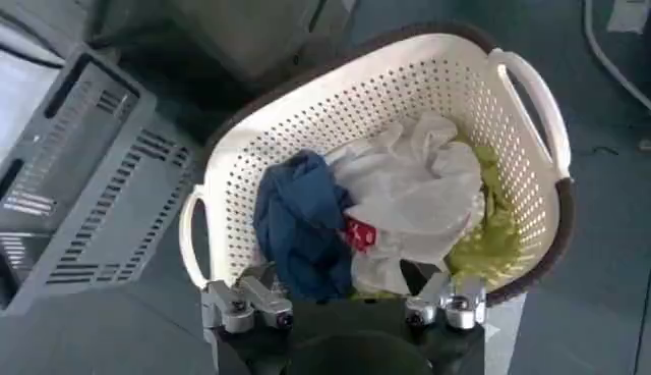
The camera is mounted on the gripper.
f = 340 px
Tell me the distance from the camera to the point at (233, 126).
A. 0.471 m
B. 0.884 m
C. 3.122 m
D. 1.662 m
A. 0.471 m
